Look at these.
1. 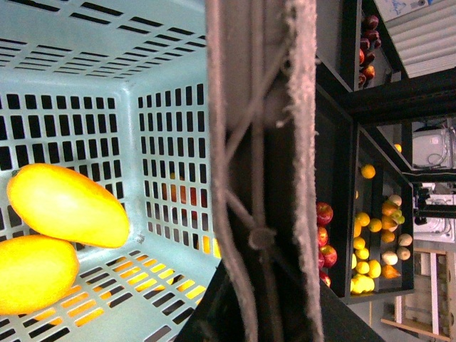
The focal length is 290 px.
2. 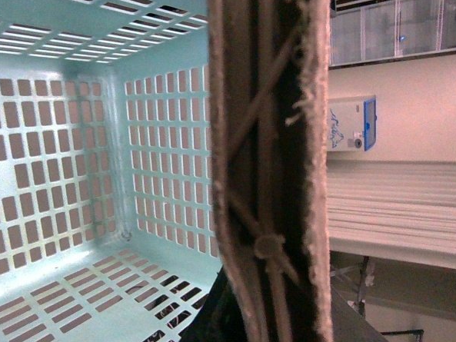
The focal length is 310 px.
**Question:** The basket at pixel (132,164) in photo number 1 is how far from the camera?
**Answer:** 338 millimeters.

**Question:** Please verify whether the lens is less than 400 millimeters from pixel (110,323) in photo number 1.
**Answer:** Yes.

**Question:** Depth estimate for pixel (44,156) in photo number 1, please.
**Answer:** 269 millimeters.

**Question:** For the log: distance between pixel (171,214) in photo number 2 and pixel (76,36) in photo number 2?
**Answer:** 183 millimeters.

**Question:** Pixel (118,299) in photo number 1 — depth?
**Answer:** 265 millimeters.

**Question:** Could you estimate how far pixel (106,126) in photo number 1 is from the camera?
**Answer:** 310 millimeters.

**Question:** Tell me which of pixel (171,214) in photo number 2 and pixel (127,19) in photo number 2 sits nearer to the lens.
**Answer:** Pixel (127,19) in photo number 2.

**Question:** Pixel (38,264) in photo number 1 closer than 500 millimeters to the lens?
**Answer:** Yes.

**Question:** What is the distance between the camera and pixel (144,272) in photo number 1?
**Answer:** 305 millimeters.

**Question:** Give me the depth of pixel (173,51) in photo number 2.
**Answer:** 270 millimeters.

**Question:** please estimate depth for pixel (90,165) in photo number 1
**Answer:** 300 millimeters.

